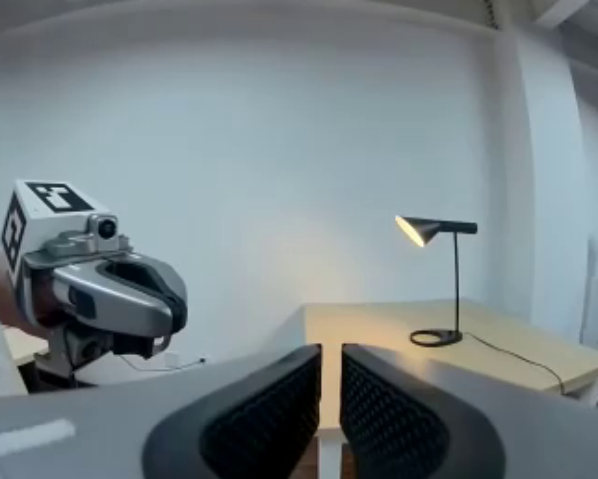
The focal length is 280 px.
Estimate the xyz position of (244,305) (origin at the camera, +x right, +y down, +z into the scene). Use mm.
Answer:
(-287, 343, 1460)

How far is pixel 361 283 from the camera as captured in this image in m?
1.462

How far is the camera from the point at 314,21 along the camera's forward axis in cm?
138.4

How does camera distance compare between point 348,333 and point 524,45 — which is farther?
point 524,45

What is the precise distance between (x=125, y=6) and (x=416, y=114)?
6.408 ft

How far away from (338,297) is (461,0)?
209.8 cm

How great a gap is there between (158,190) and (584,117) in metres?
2.987

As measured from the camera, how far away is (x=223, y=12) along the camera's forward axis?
1370mm

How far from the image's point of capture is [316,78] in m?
1.407

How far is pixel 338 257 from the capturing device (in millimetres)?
1455

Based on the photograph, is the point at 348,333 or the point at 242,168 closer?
the point at 348,333

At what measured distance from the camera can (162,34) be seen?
137.1 cm

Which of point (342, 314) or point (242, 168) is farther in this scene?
point (242, 168)

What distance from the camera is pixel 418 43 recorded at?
139.7 cm

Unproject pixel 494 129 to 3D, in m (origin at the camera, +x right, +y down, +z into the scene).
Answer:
(1.236, -0.691, 1.434)

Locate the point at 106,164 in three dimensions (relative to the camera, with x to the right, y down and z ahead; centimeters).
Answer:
(-109.1, -39.6, 141.4)

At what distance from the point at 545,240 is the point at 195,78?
86.70 inches

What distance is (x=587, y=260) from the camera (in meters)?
1.394

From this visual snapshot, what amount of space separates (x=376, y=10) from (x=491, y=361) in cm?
191.0

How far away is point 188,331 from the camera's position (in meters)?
1.461

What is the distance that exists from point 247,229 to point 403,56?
1.370m
